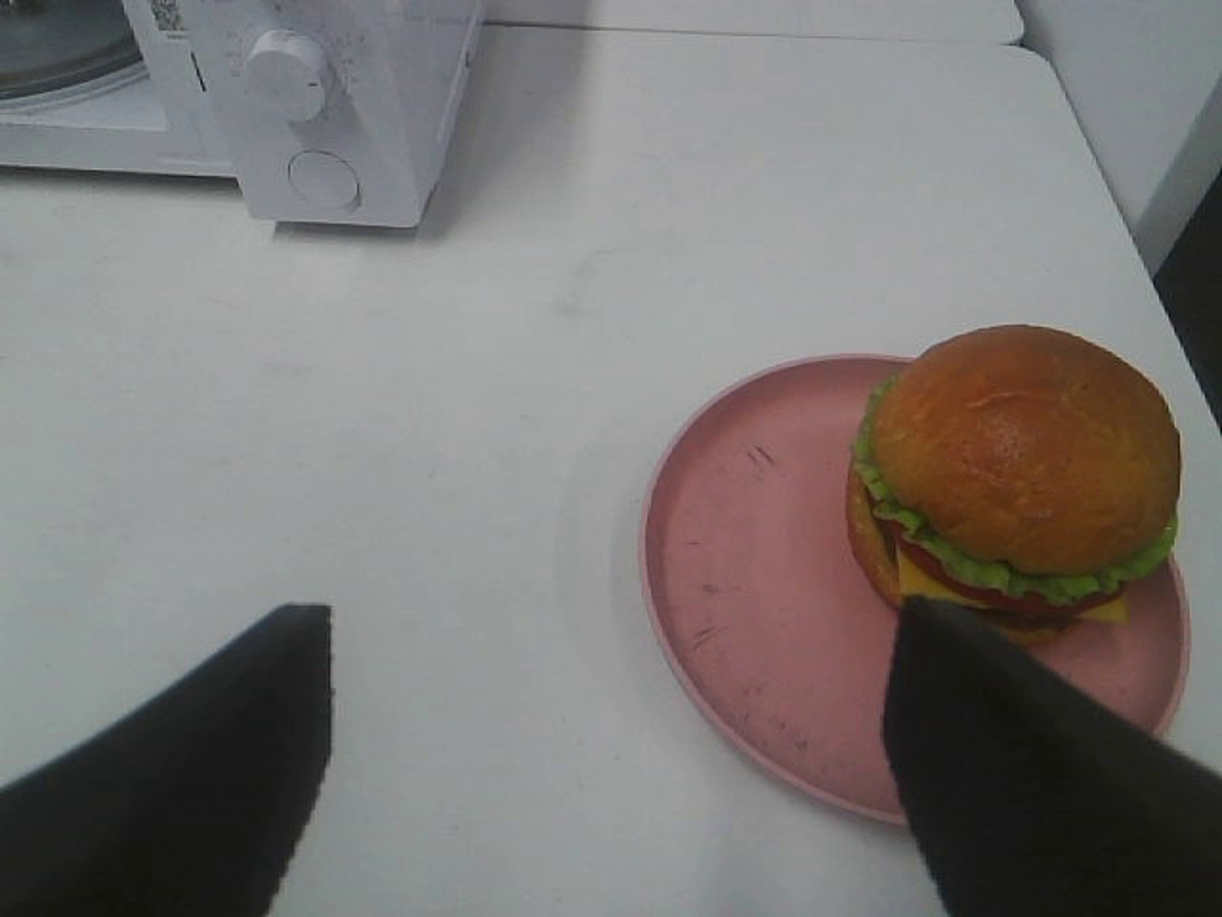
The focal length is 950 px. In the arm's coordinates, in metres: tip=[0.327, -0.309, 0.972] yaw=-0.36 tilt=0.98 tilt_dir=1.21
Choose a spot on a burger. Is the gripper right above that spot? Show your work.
Burger: pixel (1022, 469)
Where the gripper would land: below the picture
Gap right in the picture ≈ 0.140 m
Gap up in the picture ≈ 0.124 m
Picture right, in the arm's axes = (cos(yaw), sin(yaw)) = (cos(-0.36), sin(-0.36)) = (0.936, -0.352)
Picture up, in the arm's axes = (-sin(yaw), cos(yaw)) = (0.352, 0.936)
Move = gap right * picture right + gap up * picture up = 0.140 * (0.936, -0.352) + 0.124 * (0.352, 0.936) = (0.175, 0.067) m
New position = tip + move = (0.327, -0.309) + (0.175, 0.067) = (0.502, -0.242) m
Distance to move = sqrt(0.175^2 + 0.067^2) = 0.187 m
Lined up (within 0.02 m)? 0.187 >= 0.02, so no
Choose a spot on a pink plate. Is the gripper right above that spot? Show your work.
Pink plate: pixel (747, 574)
Where the gripper would land: below the picture
Gap right in the picture ≈ 0.065 m
Gap up in the picture ≈ 0.131 m
Picture right, in the arm's axes = (cos(yaw), sin(yaw)) = (cos(-0.36), sin(-0.36)) = (0.936, -0.352)
Picture up, in the arm's axes = (-sin(yaw), cos(yaw)) = (0.352, 0.936)
Move = gap right * picture right + gap up * picture up = 0.065 * (0.936, -0.352) + 0.131 * (0.352, 0.936) = (0.107, 0.100) m
New position = tip + move = (0.327, -0.309) + (0.107, 0.100) = (0.434, -0.209) m
Distance to move = sqrt(0.107^2 + 0.100^2) = 0.146 m
Lined up (within 0.02 m)? 0.146 >= 0.02, so no
